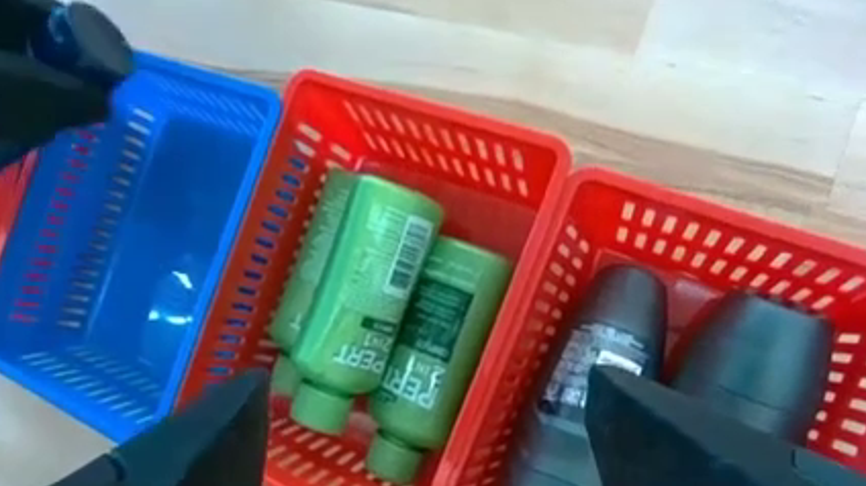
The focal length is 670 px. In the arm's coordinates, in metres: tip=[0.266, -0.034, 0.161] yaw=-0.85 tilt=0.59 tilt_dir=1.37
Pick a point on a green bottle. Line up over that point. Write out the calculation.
Green bottle: pixel (415, 403)
Where the gripper would land: (555, 379)
Offset right in the image ≈ -0.053 m
Offset up in the image ≈ -0.011 m
Image right, in the arm's axes = (cos(yaw), sin(yaw)) = (cos(-0.85), sin(-0.85)) = (0.660, -0.751)
Image up, in the arm's axes = (-sin(yaw), cos(yaw)) = (0.751, 0.660)
Move = offset right × image right + offset up × image up = -0.053 × (0.660, -0.751) + (-0.011) × (0.751, 0.660) = (-0.043, 0.033) m
Target = tip + move = (0.266, -0.034) + (-0.043, 0.033) = (0.223, -0.001) m
Length of the move = √((-0.043)² + 0.033²) = 0.054 m
Lined up before moving (within 0.02 m)? 0.054 ≥ 0.02, so no
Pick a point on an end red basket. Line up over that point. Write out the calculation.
End red basket: pixel (615, 219)
Where the gripper would land: (555, 379)
Offset right in the image ≈ 0.022 m
Offset up in the image ≈ 0.057 m
Image right, in the arm's axes = (cos(yaw), sin(yaw)) = (cos(-0.85), sin(-0.85)) = (0.660, -0.751)
Image up, in the arm's axes = (-sin(yaw), cos(yaw)) = (0.751, 0.660)
Move = offset right × image right + offset up × image up = 0.022 × (0.660, -0.751) + 0.057 × (0.751, 0.660) = (0.057, 0.021) m
Target = tip + move = (0.266, -0.034) + (0.057, 0.021) = (0.323, -0.013) m
Length of the move = √(0.057² + 0.021²) = 0.061 m
Lined up before moving (within 0.02 m)? 0.061 ≥ 0.02, so no
